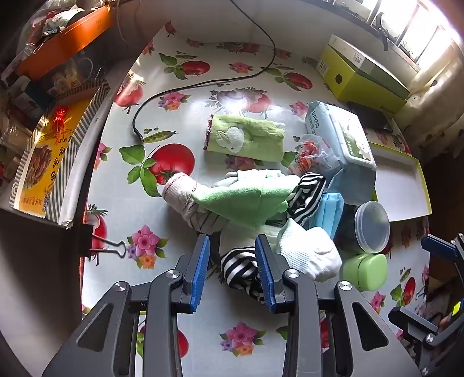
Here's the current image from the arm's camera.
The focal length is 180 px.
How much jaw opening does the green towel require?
5.6 cm
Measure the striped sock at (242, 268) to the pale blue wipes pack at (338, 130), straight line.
22.4 cm
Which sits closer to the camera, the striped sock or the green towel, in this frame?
The striped sock
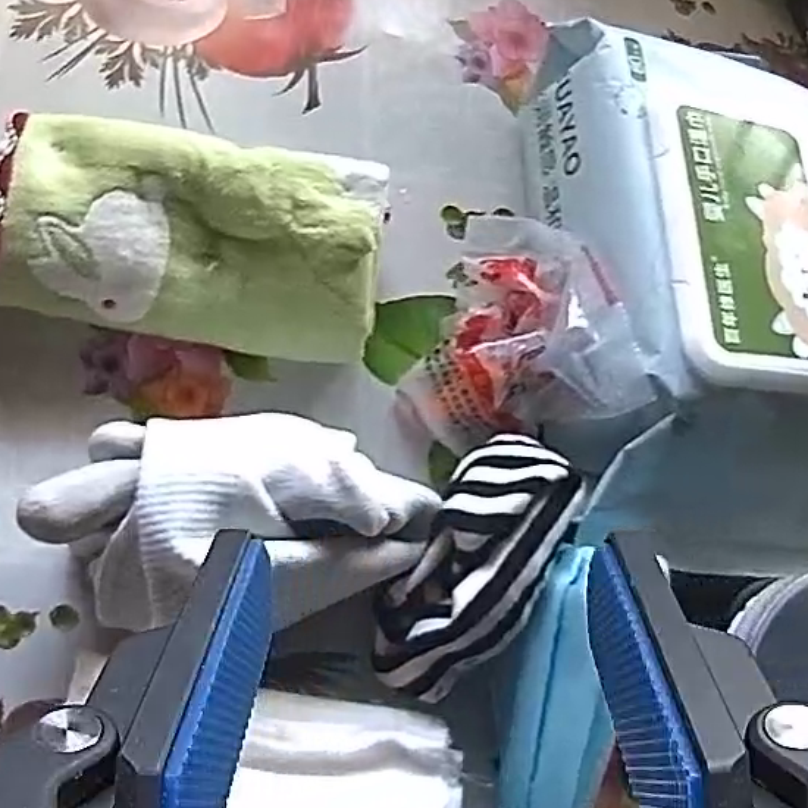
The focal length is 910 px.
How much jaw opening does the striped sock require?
3.0 cm
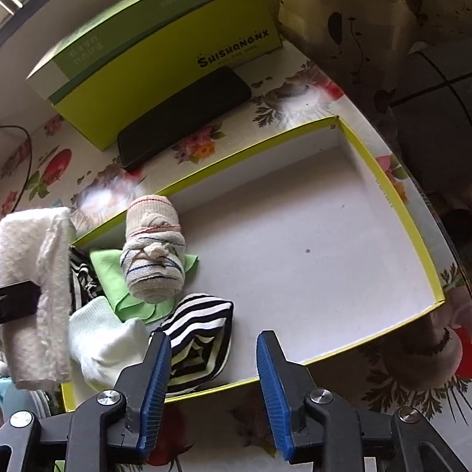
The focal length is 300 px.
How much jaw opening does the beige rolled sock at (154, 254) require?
4.6 cm
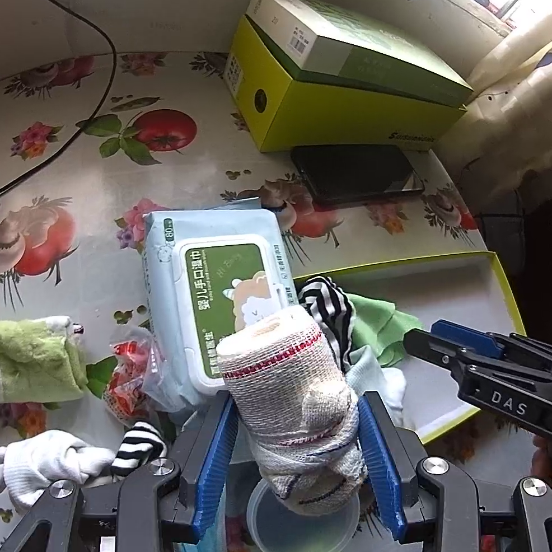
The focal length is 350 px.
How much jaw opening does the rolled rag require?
3.9 cm
